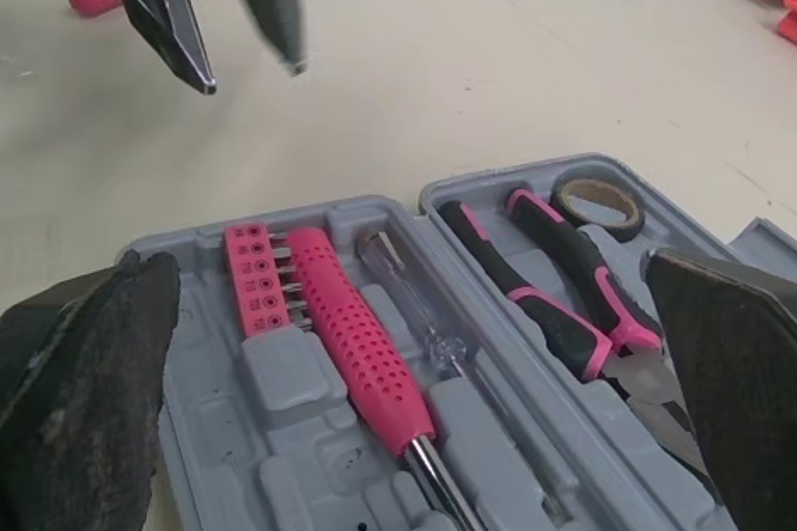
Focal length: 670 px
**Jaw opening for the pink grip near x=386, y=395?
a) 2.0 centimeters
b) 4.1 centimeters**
a

